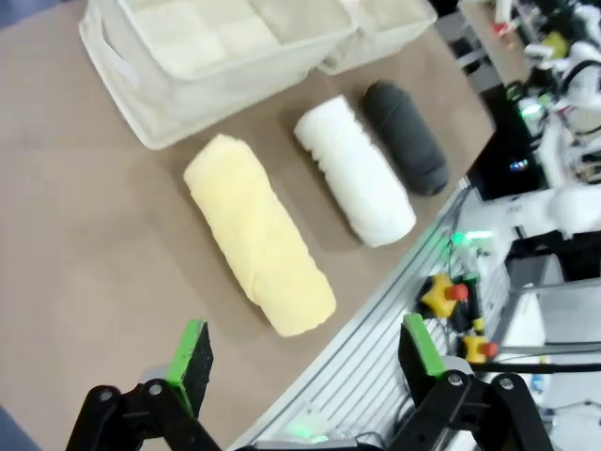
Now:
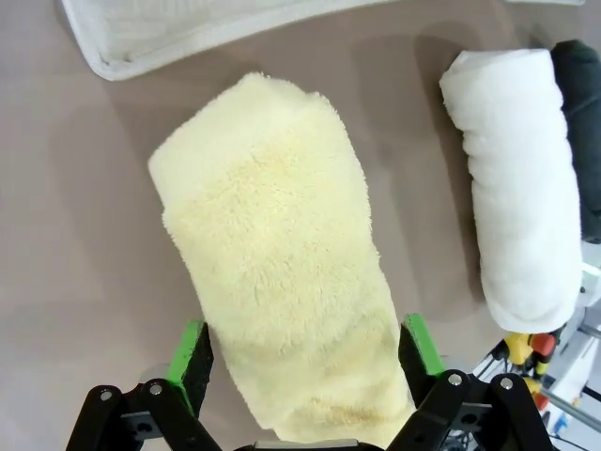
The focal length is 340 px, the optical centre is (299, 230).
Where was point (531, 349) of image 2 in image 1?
[451, 302]
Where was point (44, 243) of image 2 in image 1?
[128, 223]
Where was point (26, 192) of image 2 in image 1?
[117, 200]
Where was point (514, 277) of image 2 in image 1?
[360, 208]
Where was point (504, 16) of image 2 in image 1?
[331, 84]
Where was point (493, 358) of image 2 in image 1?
[424, 320]
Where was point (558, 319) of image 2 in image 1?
[402, 225]
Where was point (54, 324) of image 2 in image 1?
[133, 265]
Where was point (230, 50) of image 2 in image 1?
[198, 135]
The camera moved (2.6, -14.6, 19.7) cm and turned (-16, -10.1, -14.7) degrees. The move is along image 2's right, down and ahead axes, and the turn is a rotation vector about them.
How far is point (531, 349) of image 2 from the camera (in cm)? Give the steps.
In image 1: (451, 302)
Lens distortion: too large to triangulate
Estimated depth ≈ 48.9 cm
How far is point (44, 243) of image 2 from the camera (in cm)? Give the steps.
In image 1: (128, 223)
Lens distortion: too large to triangulate
Estimated depth ≈ 13.9 cm
